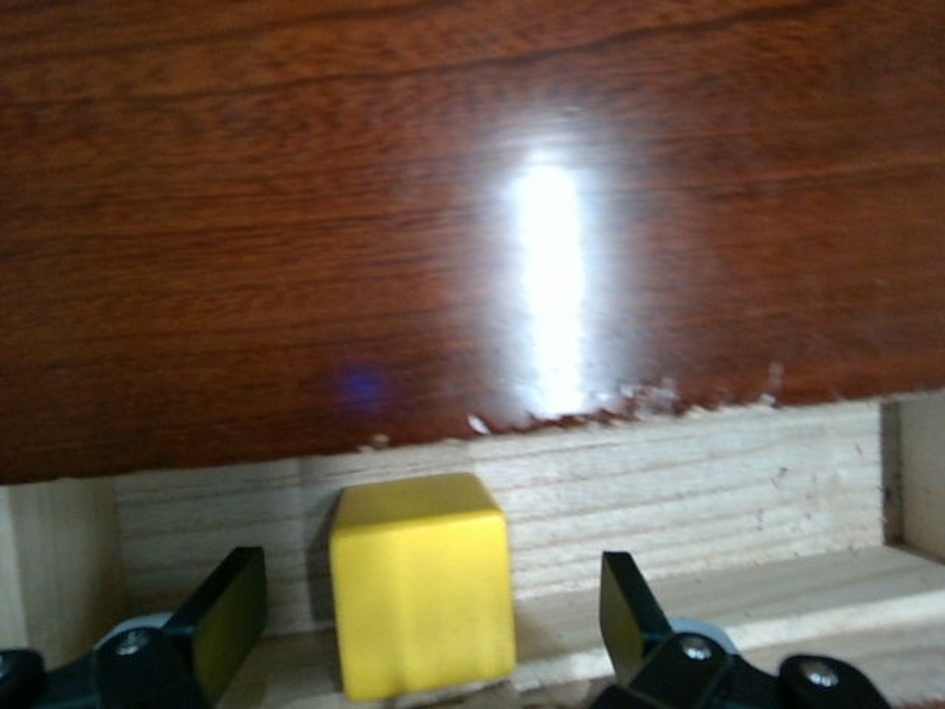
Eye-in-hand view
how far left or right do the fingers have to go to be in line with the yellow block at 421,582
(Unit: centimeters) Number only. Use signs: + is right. -0.5
